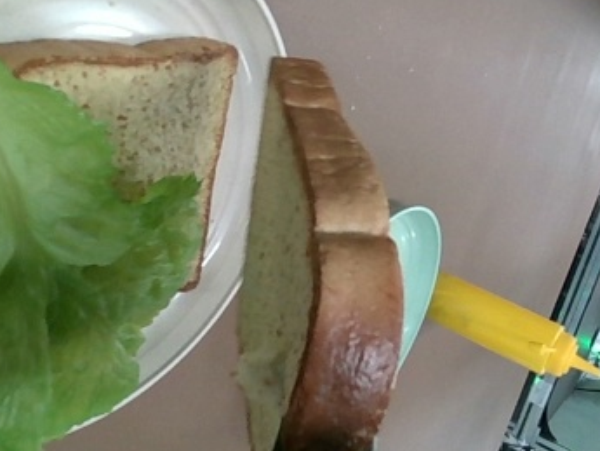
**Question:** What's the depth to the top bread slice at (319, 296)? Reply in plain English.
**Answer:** The distance from the camera to the top bread slice at (319, 296) is 12.5 cm.

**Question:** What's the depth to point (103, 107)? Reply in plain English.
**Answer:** The distance from the camera to point (103, 107) is 24.6 cm.

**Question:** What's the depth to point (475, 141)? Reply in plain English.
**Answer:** The distance from the camera to point (475, 141) is 63.7 cm.

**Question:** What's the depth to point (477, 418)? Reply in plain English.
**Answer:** The distance from the camera to point (477, 418) is 116.4 cm.

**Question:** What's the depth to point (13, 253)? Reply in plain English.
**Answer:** The distance from the camera to point (13, 253) is 21.8 cm.

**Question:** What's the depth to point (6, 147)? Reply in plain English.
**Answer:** The distance from the camera to point (6, 147) is 20.5 cm.

